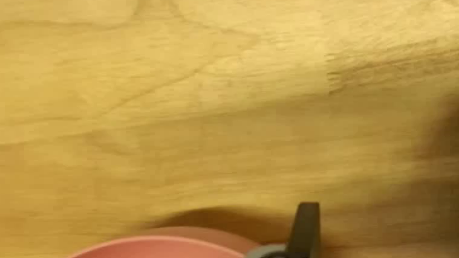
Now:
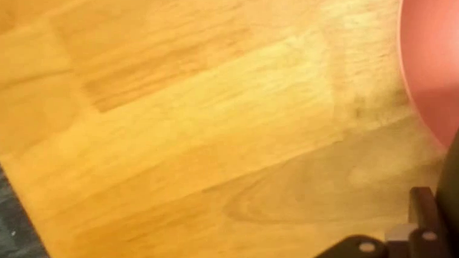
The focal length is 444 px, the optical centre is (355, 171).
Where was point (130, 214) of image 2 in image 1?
out of view
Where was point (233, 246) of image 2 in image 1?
out of view
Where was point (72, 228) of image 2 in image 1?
out of view
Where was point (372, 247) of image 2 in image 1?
on the gripper
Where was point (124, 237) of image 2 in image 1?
out of view
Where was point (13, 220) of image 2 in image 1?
out of view
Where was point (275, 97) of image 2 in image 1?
out of view
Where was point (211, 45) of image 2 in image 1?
out of view
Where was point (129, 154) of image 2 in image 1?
out of view
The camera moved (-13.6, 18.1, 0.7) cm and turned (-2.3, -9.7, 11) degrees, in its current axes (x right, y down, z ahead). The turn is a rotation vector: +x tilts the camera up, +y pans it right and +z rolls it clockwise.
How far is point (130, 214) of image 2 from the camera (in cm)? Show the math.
Same point in image 1: out of view, so can't triangulate
Estimated depth ≈ 34.8 cm
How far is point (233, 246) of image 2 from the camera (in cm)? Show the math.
Same point in image 1: out of view, so can't triangulate
Estimated depth ≈ 34.5 cm
